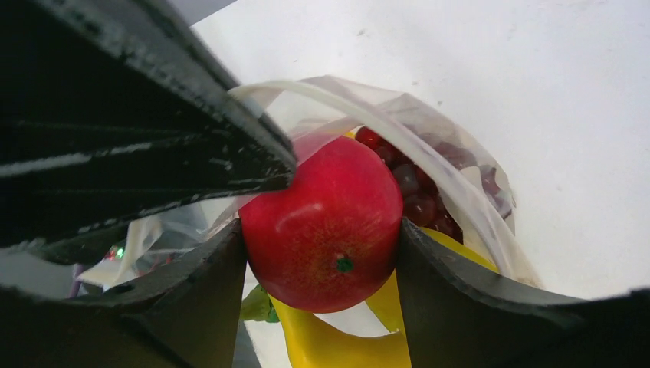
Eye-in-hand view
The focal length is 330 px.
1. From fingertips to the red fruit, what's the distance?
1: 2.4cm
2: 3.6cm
2
